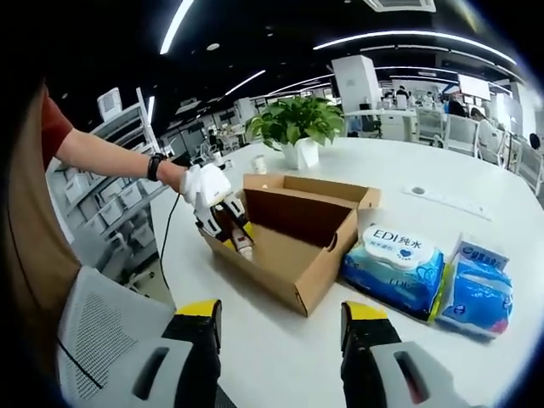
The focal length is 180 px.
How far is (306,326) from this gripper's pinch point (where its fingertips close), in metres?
0.127

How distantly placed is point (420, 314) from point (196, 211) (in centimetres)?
37.8

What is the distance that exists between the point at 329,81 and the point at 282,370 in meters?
6.363

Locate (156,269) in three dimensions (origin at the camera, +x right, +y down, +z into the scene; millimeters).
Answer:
(-1451, 582, 1674)

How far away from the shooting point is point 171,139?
4.568m

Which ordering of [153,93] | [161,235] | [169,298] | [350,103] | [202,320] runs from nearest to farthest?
[202,320], [161,235], [169,298], [153,93], [350,103]

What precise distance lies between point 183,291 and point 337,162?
2.254 ft

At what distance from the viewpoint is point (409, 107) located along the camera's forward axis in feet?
11.033

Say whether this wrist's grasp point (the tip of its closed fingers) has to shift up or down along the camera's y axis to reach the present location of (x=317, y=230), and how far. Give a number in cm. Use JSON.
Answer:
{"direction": "up", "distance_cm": 3.3}

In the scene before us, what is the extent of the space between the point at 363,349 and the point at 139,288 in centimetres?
224.4

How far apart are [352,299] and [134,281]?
228.8 centimetres

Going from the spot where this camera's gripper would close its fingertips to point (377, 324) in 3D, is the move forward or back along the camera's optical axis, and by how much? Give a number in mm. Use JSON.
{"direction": "back", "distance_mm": 53}

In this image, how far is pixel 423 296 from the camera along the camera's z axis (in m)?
0.151

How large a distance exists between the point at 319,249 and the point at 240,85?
5912 mm

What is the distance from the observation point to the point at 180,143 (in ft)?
15.719

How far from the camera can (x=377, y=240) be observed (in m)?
0.222

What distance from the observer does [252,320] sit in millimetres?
241

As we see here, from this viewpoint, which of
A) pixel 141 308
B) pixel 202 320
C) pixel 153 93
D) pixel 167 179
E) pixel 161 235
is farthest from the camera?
pixel 153 93

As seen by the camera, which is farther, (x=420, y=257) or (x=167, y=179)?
(x=167, y=179)

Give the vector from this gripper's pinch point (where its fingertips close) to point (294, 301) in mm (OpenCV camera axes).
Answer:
(6, 52, 90)

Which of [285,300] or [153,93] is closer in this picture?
[285,300]

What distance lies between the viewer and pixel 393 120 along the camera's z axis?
7.264 ft

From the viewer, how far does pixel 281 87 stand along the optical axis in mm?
4780

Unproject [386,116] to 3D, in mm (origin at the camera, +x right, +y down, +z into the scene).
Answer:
(1766, -1736, 2272)

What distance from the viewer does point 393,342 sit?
56mm

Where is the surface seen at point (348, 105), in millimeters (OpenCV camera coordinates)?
(1982, -3365, 4289)

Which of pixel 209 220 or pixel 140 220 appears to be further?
pixel 140 220
